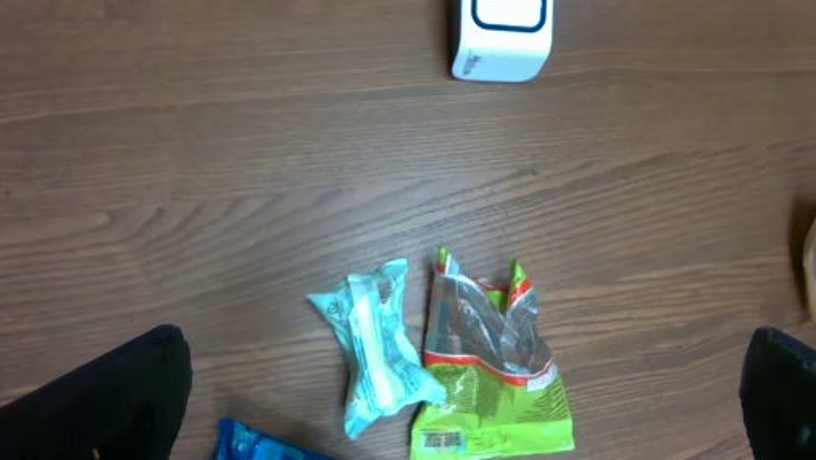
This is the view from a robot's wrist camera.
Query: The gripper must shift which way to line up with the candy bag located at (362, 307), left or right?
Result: left
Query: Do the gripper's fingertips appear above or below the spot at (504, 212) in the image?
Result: In the image, the gripper's fingertips are below the spot at (504, 212).
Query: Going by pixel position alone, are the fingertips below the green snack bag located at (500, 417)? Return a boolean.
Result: False.
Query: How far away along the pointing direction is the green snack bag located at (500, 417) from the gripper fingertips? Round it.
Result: About 22 centimeters along the axis.
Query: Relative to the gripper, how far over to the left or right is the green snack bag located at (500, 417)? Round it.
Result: 3 centimeters right to line up with the green snack bag located at (500, 417).
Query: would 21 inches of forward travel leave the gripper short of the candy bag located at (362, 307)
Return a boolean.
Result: false
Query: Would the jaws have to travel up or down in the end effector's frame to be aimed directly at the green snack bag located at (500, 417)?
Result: In the gripper's own frame, pointing straight at the green snack bag located at (500, 417) requires the gripper to move down.
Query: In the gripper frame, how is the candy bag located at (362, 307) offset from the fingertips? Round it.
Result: Measured from the fingertips in the gripper's own frame, the candy bag located at (362, 307) lies 8 centimeters left, 20 centimeters down and 25 centimeters forward.
